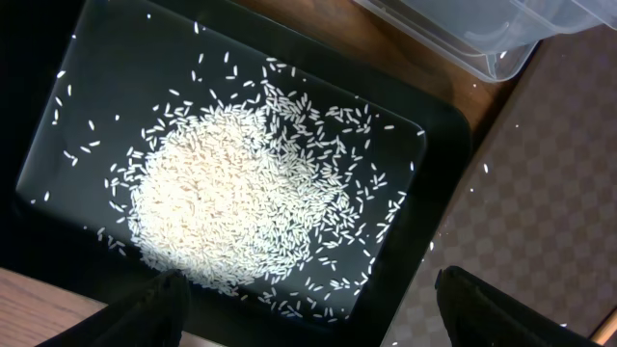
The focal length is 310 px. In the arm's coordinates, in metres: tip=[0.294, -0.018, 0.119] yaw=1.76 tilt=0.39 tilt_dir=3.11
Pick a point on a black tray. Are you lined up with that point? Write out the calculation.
Black tray: pixel (52, 253)
Going straight down, the gripper lands at: (292, 208)
Offset right in the image ≈ -0.154 m
Offset up in the image ≈ -0.028 m
Image right, in the arm's axes = (cos(yaw), sin(yaw)) = (cos(1.76), sin(1.76)) = (-0.188, 0.982)
Image up, in the arm's axes = (-sin(yaw), cos(yaw)) = (-0.982, -0.188)
Move = offset right × image right + offset up × image up = -0.154 × (-0.188, 0.982) + (-0.028) × (-0.982, -0.188) = (0.056, -0.146) m
New position = tip + move = (0.294, -0.018) + (0.056, -0.146) = (0.350, -0.164) m
Length of the move = √(0.056² + (-0.146)²) = 0.156 m
Lined up (within 0.02 m)? 0.156 ≥ 0.02, so no
